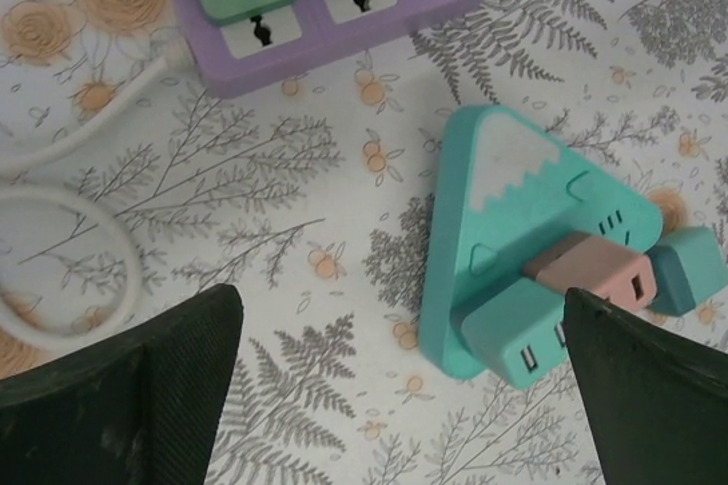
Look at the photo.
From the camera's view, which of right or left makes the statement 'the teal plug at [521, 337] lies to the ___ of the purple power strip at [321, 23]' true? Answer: right
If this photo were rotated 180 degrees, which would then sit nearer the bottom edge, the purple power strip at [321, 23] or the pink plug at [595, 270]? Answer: the purple power strip
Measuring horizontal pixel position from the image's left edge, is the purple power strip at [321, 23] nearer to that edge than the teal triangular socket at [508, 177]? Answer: yes
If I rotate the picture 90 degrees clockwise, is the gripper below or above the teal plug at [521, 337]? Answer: above
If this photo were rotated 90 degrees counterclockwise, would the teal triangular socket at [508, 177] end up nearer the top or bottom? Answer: top
